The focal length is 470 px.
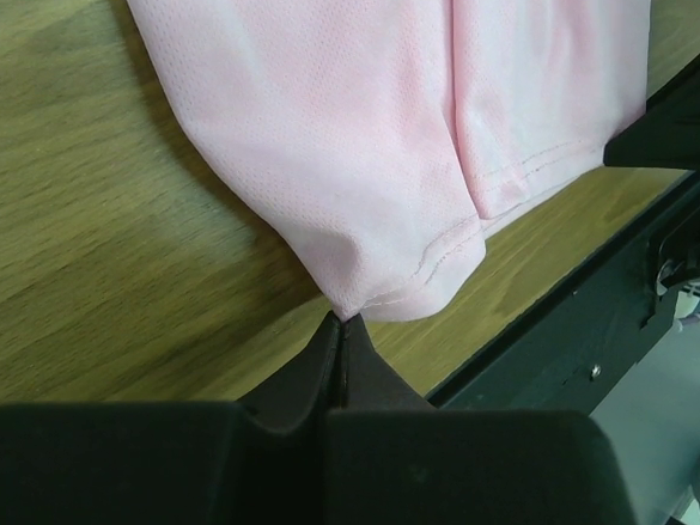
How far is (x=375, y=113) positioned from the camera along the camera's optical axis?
0.510ft

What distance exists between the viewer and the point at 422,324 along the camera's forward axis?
20.9cm

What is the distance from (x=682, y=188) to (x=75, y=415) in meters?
0.430

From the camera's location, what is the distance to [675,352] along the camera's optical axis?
441mm

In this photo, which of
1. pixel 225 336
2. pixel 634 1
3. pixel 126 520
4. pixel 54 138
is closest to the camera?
pixel 126 520

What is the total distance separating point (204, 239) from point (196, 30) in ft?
0.183

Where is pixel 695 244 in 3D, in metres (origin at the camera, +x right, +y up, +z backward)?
(0.278, 0.015, -0.365)

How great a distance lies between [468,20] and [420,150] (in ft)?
0.161

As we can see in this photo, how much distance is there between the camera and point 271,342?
0.534 feet

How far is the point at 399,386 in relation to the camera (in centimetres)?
8.6

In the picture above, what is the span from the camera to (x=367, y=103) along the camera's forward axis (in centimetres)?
15.3

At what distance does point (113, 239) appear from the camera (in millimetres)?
124

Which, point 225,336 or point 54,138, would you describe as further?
point 225,336

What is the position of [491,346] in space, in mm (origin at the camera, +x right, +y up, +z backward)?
(76, -45, -250)

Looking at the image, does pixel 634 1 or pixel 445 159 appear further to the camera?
pixel 634 1

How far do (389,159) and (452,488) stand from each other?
0.462ft

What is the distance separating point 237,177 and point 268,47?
38 mm

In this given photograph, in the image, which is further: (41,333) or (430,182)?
(430,182)

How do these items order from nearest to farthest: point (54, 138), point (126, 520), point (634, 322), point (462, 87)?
point (126, 520)
point (54, 138)
point (462, 87)
point (634, 322)

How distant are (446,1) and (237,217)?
10.7cm

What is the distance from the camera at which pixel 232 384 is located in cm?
15.8

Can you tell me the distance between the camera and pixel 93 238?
0.122 metres

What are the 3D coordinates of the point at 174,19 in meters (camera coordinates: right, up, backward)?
(-0.042, 0.058, -0.113)
